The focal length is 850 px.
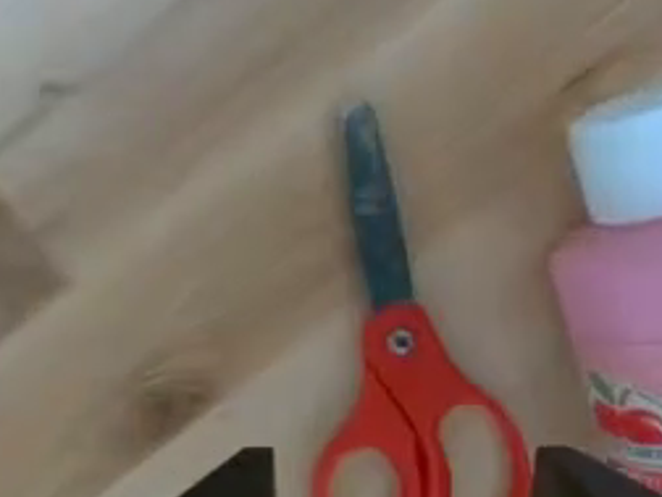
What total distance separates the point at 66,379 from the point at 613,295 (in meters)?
0.124

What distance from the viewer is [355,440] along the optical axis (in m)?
0.208

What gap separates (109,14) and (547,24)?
0.098m

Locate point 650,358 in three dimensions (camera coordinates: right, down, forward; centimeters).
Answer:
(6.7, 2.3, 17.7)

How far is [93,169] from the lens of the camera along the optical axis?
7.47 inches

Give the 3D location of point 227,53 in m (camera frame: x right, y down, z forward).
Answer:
(-0.022, -0.042, 0.190)

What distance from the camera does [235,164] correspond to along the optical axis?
19.4 cm

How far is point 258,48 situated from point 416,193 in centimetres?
4.8

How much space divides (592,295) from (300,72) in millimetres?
81

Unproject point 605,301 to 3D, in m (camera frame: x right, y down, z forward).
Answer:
(0.059, 0.011, 0.181)

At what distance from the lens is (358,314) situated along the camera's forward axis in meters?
0.205

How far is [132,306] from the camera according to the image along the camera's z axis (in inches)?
7.70

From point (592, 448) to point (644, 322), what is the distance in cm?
5.9

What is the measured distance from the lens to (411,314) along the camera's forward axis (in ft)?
0.667

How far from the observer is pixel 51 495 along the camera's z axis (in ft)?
0.655

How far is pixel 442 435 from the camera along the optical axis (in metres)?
0.213

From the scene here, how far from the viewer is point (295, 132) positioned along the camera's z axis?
0.195m
